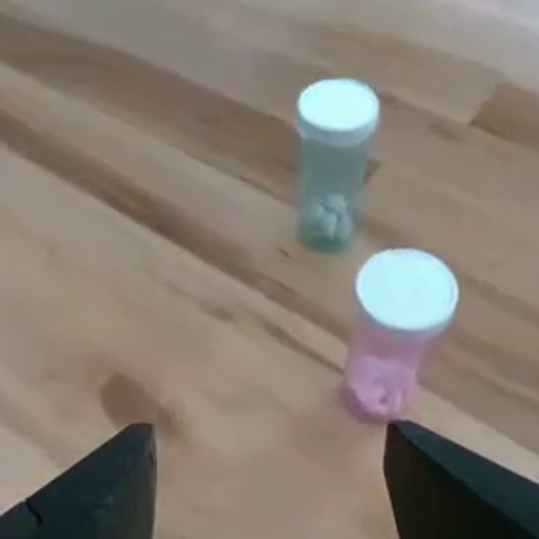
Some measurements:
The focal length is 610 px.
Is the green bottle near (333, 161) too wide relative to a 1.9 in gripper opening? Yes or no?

no

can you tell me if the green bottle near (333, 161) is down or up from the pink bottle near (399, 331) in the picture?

up

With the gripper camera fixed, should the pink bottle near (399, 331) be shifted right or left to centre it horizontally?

left

